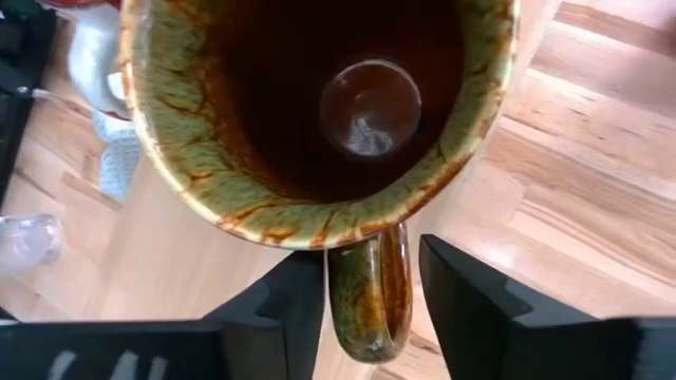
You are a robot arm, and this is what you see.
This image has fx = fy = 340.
Prompt: If I'm looking through this camera, how far away is point (213, 119)? A rough figure will do.
Response: 10 centimeters

Prompt: Please report the distance between the lens and the brown-green mug @ (316, 106). A rough figure will do.
Response: 14 centimeters

Prompt: distance from camera to point (296, 96)? A rough figure will do.
Response: 13 centimeters

Prompt: depth check: point (168, 316) vs point (385, 212), which is farther
Response: point (168, 316)

Prompt: depth check: point (285, 216) beyond point (368, 115)?
Response: no

